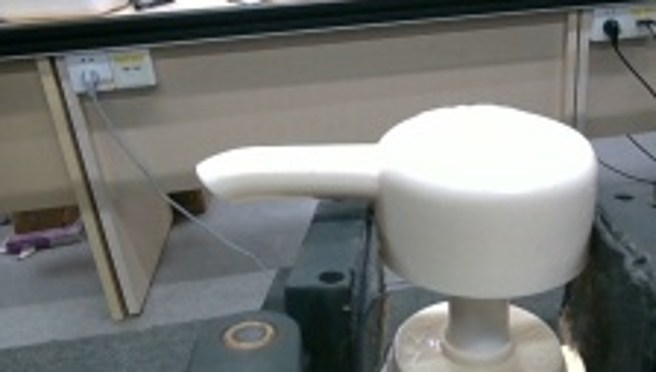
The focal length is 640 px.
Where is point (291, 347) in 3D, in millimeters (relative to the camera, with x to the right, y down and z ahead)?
(-4, 17, 69)

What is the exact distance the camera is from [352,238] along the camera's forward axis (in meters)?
0.09

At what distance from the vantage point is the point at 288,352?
0.07 metres

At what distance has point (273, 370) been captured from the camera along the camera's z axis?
0.216 feet

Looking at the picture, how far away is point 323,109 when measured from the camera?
1517 millimetres

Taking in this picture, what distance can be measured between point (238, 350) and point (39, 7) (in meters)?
1.55

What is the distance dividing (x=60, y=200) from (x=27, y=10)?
0.42 meters

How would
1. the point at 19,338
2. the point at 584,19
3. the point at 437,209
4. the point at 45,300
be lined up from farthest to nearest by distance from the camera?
the point at 45,300, the point at 19,338, the point at 584,19, the point at 437,209

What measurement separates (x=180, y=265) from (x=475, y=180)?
192.4cm

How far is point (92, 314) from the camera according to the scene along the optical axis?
174.7 centimetres

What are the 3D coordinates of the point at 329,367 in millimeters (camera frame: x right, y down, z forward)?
(0, 22, 77)

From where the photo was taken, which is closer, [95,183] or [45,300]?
[95,183]

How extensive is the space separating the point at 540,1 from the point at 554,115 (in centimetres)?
60.2

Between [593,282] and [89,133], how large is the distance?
1537 mm

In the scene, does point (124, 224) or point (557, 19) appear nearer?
point (557, 19)

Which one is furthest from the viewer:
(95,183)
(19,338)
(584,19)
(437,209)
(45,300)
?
(45,300)

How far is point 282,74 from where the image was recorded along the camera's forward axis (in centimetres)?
148.6

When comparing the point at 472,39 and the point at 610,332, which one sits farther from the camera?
the point at 472,39

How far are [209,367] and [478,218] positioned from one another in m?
0.03

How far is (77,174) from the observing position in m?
1.54

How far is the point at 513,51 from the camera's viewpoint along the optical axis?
57.68 inches

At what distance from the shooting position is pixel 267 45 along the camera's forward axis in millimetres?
1458

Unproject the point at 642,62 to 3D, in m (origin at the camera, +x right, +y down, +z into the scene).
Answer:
(0.776, -0.305, 1.470)
